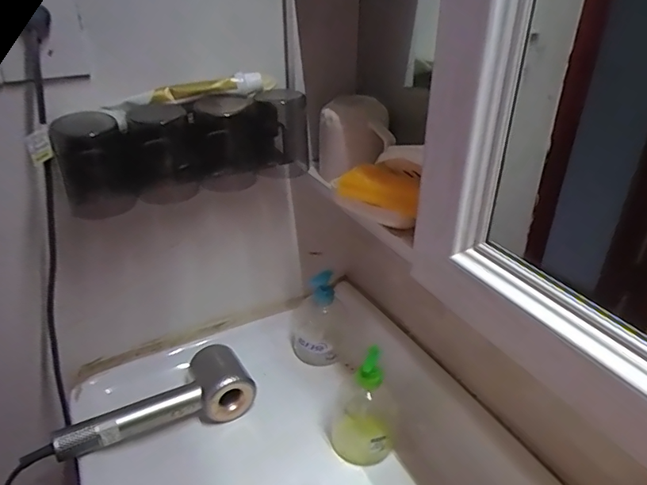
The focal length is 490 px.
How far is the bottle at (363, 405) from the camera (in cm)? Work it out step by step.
Edge pixels: (374, 345), (360, 466)
Physical size ~ 15.6 cm
Size in the image = sqrt((374 - 360)**2 + (466 - 345)**2) = 122 px
Distance = focal length * physical size / size in the image = 490 * 15.6 / 122 = 62.7 cm
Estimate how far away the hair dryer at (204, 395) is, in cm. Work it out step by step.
Edge pixels: (58, 460), (238, 358)
Physical size ~ 28.7 cm
Size in the image = sqrt((238 - 58)**2 + (460 - 358)**2) = 207 px
Distance = focal length * physical size / size in the image = 490 * 28.7 / 207 = 67.9 cm
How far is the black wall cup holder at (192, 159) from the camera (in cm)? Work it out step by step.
Edge pixels: (58, 167), (307, 136)
Physical size ~ 30.2 cm
Size in the image = sqrt((307 - 58)**2 + (167 - 136)**2) = 251 px
Distance = focal length * physical size / size in the image = 490 * 30.2 / 251 = 59.0 cm
